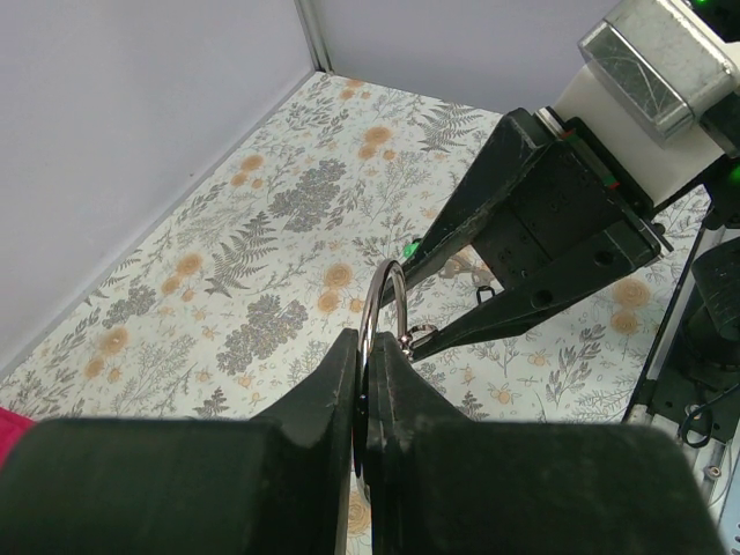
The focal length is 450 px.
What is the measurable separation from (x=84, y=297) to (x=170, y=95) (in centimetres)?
34.0

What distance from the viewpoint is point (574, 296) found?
0.186 metres

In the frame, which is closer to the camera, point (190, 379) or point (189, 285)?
point (190, 379)

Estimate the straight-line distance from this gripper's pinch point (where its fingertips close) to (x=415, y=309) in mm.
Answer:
411

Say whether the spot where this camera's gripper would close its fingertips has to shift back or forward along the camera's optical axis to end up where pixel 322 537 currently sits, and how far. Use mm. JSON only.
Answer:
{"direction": "back", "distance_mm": 87}

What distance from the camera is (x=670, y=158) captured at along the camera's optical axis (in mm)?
158

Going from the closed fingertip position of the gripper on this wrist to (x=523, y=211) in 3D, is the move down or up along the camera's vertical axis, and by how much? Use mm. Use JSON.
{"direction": "up", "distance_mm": 53}

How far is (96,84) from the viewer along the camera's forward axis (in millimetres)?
606

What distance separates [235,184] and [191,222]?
9.6cm

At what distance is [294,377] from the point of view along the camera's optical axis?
538 mm

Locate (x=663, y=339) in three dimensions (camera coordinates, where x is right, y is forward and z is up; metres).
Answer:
(0.311, 0.476, -0.060)

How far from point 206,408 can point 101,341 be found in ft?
0.695

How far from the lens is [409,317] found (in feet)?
1.811

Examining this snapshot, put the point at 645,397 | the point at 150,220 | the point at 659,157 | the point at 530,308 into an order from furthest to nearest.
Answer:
the point at 150,220, the point at 645,397, the point at 530,308, the point at 659,157

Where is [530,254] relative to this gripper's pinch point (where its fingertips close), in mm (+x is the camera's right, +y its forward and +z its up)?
(83, 76, 33)

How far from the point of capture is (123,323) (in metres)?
0.635

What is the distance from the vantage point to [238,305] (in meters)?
0.612

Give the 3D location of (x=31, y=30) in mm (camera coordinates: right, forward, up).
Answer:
(-403, 527, 299)

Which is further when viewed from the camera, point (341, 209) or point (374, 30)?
point (374, 30)

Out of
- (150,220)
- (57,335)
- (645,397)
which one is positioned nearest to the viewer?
(645,397)

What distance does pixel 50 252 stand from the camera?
2.103 feet

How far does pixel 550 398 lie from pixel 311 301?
1.018 feet

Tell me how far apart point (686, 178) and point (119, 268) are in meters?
0.738

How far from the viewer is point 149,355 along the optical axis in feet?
1.956

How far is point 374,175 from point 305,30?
0.383 meters

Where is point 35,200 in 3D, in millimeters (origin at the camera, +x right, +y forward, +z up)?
(-455, 599, 112)

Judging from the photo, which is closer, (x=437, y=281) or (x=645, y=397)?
(x=645, y=397)
